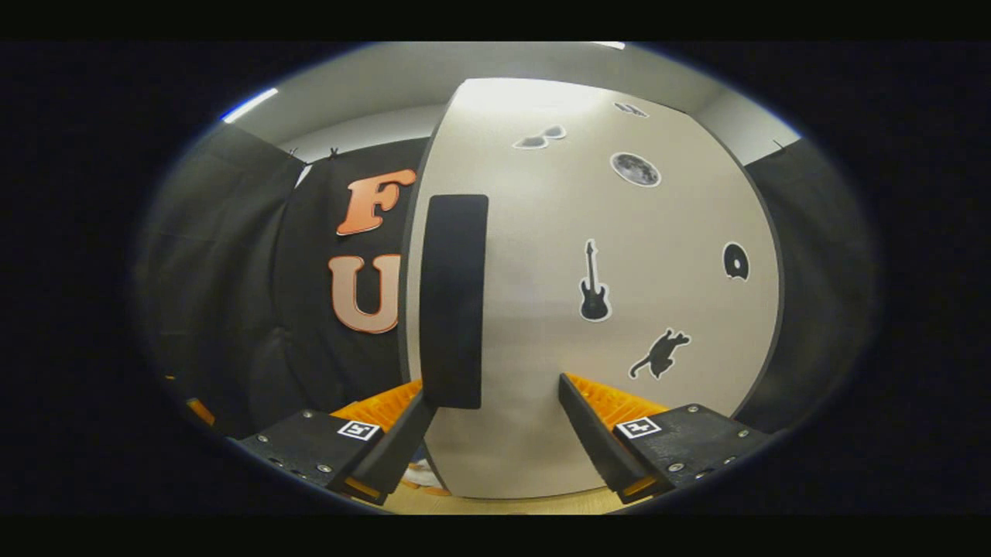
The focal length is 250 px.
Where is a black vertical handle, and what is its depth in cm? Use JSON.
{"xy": [452, 269], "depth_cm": 11.8}
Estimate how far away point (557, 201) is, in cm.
17.3
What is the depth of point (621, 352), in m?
0.160
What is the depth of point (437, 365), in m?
0.114
